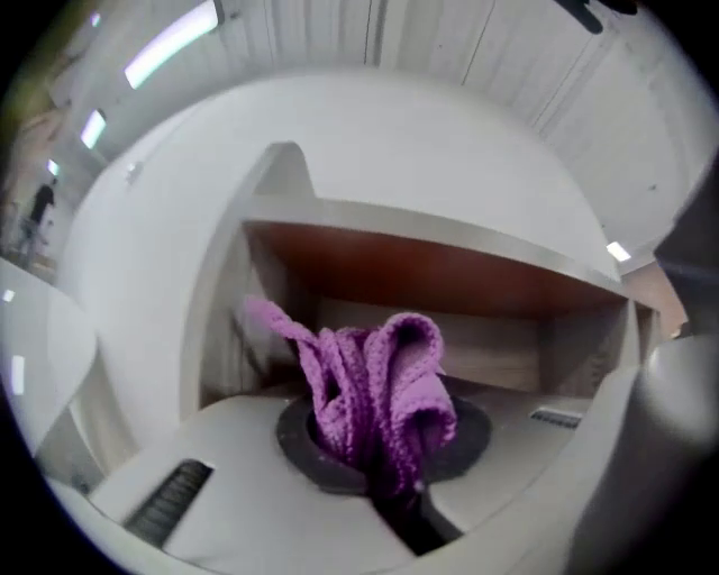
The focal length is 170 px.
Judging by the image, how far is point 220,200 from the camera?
213 millimetres

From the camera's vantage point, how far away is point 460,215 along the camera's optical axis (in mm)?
234

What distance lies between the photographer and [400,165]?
0.845ft

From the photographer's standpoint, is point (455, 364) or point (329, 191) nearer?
point (455, 364)

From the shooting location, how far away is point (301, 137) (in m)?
0.268

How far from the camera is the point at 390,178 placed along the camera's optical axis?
245 mm

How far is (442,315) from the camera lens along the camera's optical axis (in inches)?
7.10

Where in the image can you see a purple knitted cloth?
(378, 386)

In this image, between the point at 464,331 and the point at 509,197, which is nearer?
the point at 464,331

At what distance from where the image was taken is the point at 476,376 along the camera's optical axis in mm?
162

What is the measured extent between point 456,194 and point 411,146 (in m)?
0.146

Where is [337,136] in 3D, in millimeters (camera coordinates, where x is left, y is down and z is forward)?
(52, -304, 274)

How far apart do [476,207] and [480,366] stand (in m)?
0.250

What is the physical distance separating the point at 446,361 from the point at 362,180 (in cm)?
27.5

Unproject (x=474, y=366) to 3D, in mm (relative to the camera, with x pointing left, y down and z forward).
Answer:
(-129, 93, 166)

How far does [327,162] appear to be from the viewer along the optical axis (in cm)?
24.8

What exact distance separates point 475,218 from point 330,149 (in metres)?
0.281
